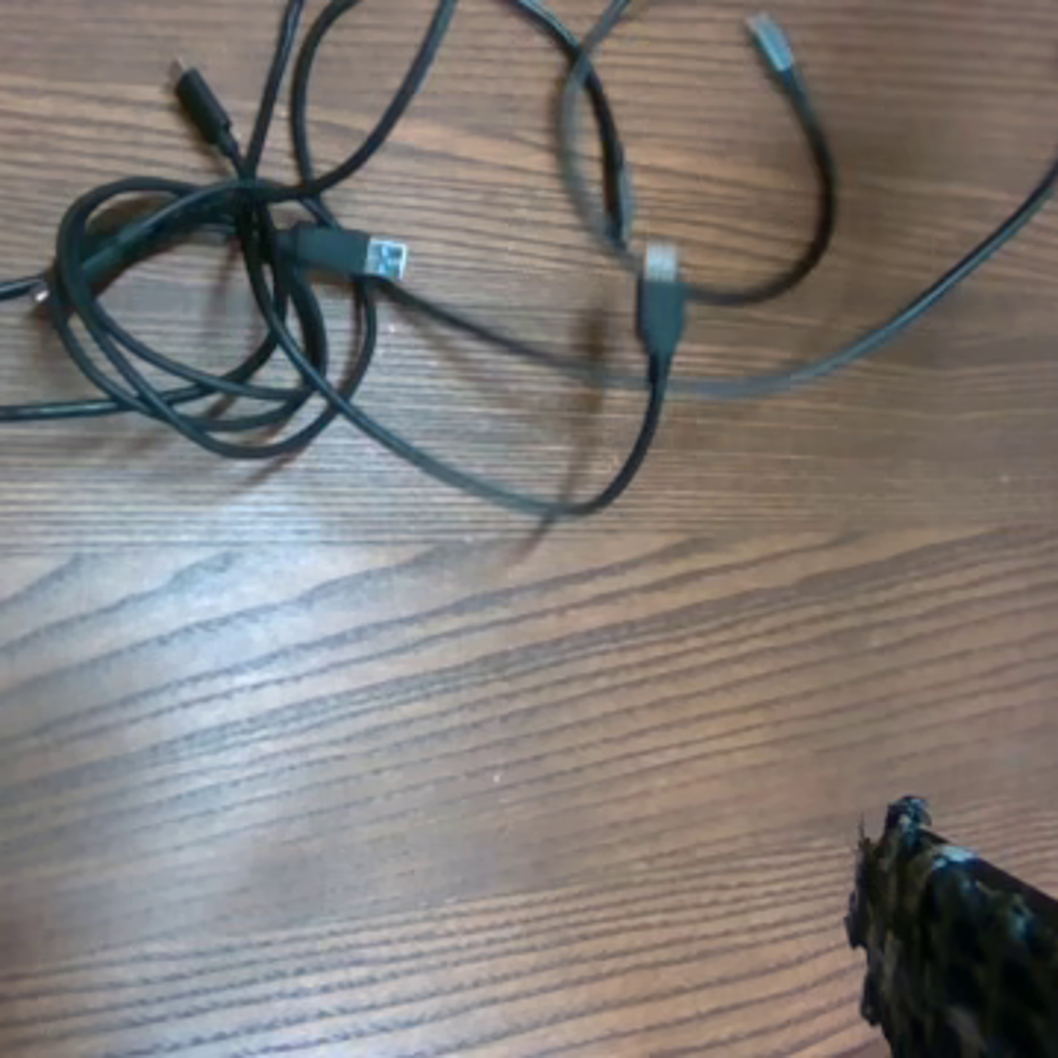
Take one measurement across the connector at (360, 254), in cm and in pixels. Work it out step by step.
True size ≈ 4.3 cm
Opposite edges: (282, 241), (406, 262)
Size in pixels = √((406 − 282)² + (262 − 241)²) = 126 px
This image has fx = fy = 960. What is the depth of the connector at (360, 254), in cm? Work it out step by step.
Depth = focal length × true size / size in pixels = 960 × 4.3 / 126 = 32.8 cm
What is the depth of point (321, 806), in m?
0.309
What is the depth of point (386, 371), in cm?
34.2
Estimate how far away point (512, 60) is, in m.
0.381
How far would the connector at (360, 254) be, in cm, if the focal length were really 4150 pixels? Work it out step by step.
Depth = focal length × true size / size in pixels = 4150 × 4.3 / 126 = 141.6 cm
